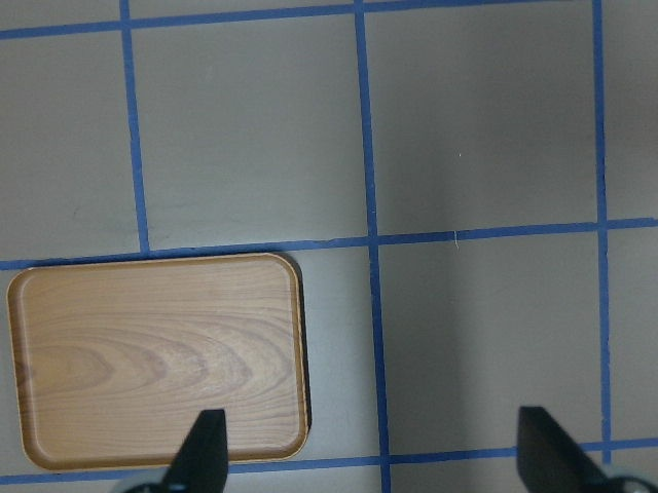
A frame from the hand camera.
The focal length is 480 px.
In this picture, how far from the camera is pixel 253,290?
approximately 20.0 inches
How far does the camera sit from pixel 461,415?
approximately 20.3 inches
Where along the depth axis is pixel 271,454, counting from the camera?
approximately 20.4 inches
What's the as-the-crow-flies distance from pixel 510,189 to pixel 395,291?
approximately 6.4 inches
